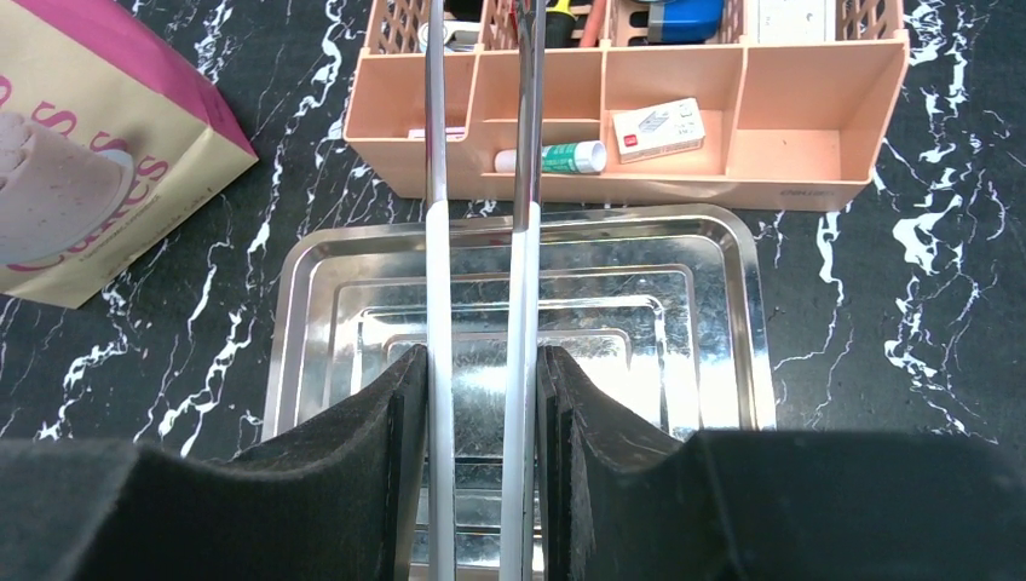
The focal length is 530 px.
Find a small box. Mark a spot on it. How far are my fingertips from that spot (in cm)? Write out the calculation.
Where the fingertips would meet: pixel (484, 356), depth ≈ 14.9 cm
Small box: pixel (661, 130), depth ≈ 34.4 cm
Forward = object depth − fingertip depth = 34.4 − 14.9 = 19.5 cm
Right of the fingertips ≈ 10.5 cm
Down from the fingertips ≈ -12.6 cm
Straight-line distance = √(forward² + right² + down²) = √(19.5² + 10.5² + (-12.6)²) = 25.5 cm
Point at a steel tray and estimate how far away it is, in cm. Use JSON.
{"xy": [650, 309], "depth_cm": 35.9}
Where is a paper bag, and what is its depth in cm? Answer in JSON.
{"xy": [97, 81], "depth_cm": 32.4}
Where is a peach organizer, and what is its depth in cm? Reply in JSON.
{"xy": [796, 99], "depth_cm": 33.7}
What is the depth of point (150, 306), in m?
0.439
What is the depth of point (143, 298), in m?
0.442
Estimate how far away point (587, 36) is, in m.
0.402
